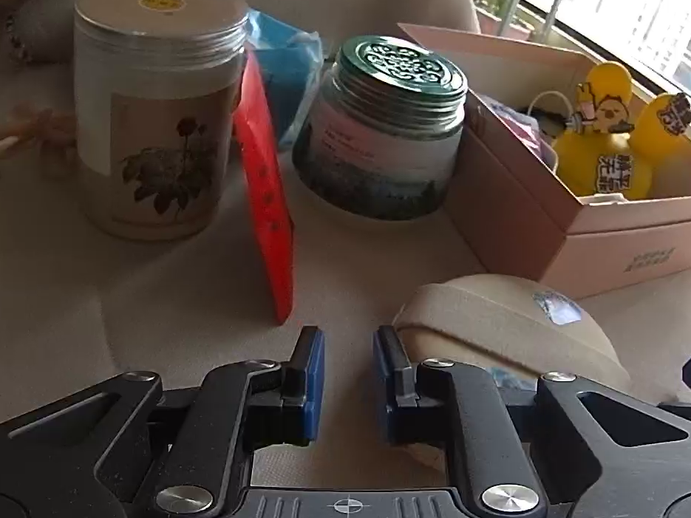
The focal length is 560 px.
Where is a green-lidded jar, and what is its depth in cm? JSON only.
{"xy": [379, 139], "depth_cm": 24.7}
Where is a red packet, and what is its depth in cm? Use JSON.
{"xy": [252, 118], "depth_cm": 18.3}
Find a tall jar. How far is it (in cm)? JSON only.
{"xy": [157, 45], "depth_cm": 18.5}
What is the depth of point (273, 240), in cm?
20.1
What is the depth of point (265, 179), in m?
0.190
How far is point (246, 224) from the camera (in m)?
0.266
